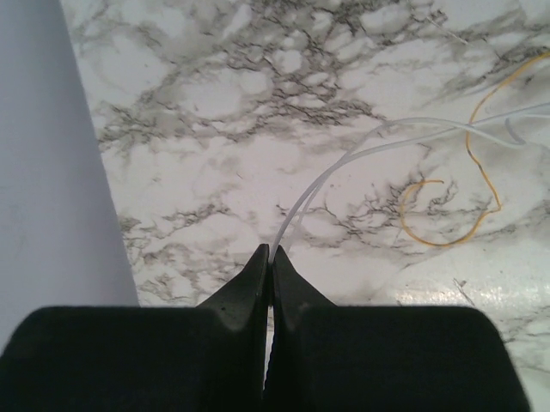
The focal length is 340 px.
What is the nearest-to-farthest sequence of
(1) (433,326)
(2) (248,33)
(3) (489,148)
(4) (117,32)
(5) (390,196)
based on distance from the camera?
(1) (433,326)
(3) (489,148)
(5) (390,196)
(2) (248,33)
(4) (117,32)

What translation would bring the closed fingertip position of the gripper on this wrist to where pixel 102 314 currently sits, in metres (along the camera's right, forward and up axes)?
(-0.011, -0.116, 0.007)

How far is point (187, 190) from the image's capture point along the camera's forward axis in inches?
15.97

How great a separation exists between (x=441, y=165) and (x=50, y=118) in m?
0.46

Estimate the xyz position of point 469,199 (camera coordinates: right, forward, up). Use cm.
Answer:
(16.7, 28.6, 0.7)

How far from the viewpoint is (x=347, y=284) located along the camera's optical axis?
1.134 feet

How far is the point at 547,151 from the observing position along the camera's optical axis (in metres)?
0.26

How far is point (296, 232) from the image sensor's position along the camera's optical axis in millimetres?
358

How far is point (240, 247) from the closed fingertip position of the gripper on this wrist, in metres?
0.24

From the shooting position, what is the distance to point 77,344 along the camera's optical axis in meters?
0.03

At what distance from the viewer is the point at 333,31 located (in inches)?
11.97

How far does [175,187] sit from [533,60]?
0.36 m

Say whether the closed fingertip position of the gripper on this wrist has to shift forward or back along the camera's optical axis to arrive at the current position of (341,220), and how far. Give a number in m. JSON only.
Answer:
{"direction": "forward", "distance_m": 0.186}

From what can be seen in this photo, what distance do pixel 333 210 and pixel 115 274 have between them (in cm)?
33.5

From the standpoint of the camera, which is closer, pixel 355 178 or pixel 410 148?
pixel 410 148

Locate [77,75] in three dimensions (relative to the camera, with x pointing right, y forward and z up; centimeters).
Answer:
(-26.8, 45.3, 18.0)

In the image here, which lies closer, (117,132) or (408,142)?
(408,142)

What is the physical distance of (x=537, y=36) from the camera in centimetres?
24.8

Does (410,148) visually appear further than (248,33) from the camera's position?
No

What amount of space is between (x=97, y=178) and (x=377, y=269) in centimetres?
38.6

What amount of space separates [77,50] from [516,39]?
482 millimetres

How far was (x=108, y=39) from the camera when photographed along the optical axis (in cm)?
41.0

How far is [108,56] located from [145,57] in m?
0.06

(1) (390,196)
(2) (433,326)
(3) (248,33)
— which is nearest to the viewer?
(2) (433,326)

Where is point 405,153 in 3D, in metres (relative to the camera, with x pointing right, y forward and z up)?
(0.117, 0.300, 0.048)

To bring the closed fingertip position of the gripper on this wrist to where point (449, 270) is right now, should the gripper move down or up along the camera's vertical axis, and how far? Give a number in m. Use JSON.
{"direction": "down", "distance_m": 0.040}

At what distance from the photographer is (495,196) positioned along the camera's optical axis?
0.911 feet
